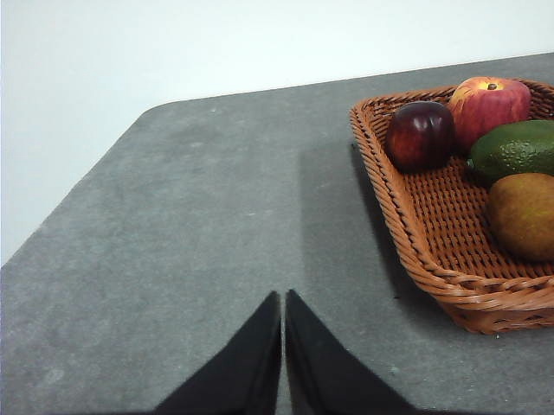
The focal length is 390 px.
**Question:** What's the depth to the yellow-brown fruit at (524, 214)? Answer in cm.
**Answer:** 24.1 centimetres.

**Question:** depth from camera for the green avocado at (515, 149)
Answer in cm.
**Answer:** 30.6 centimetres.

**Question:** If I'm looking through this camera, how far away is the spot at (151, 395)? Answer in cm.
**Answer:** 23.0 centimetres.

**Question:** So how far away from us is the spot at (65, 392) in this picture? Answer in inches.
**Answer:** 9.4 inches.

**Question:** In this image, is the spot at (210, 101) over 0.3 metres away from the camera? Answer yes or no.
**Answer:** Yes.

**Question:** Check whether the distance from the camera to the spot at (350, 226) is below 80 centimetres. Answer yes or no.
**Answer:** Yes.

